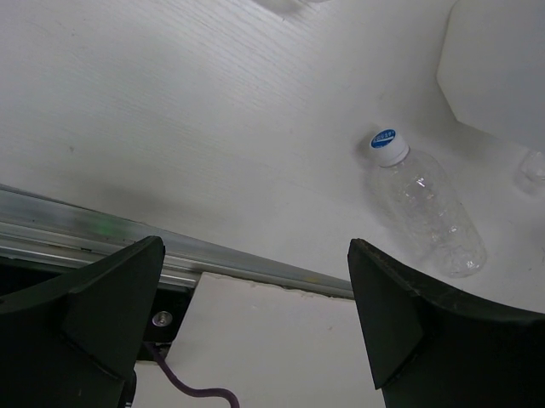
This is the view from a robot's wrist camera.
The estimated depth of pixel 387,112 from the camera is 13in.
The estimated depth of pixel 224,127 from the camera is 12in.
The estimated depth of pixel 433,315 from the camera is 3in.
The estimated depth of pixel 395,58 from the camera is 12in.
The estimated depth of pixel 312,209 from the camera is 14in.
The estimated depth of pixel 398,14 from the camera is 12in.
